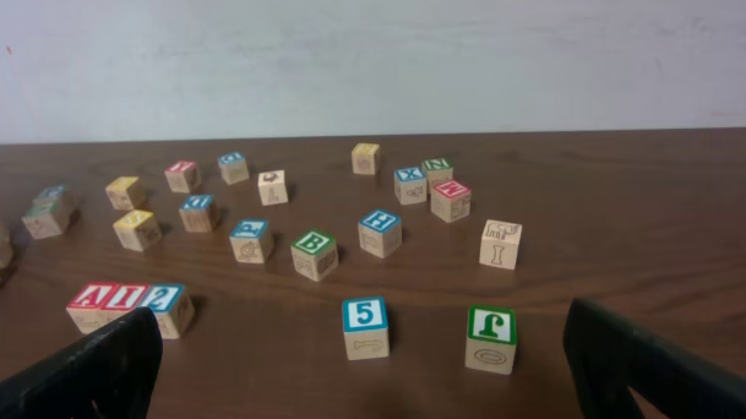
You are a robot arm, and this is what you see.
Which way should the end effector shift to line up with the block @ <490, 343>, left or right? right
I need the distance between the fingertips and the blue-edged cube @ <381, 223>. 27.6 centimeters
Along the gripper's pointing direction, would the block @ <490, 343> lie beyond a 6 centimeters advance? Answer yes or no. yes
